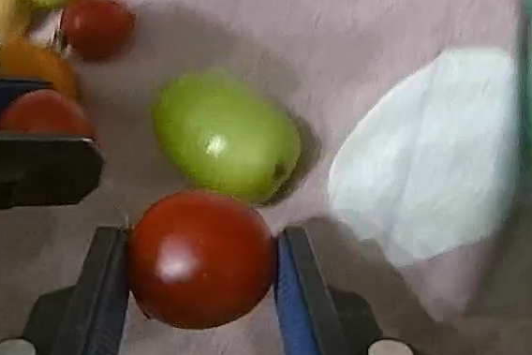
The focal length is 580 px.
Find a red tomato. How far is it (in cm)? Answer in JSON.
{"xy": [200, 248], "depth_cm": 10.9}
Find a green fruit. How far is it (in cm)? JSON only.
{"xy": [221, 134], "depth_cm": 17.0}
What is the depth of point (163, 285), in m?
0.109
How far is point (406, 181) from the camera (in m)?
0.154
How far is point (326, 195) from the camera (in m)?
0.171
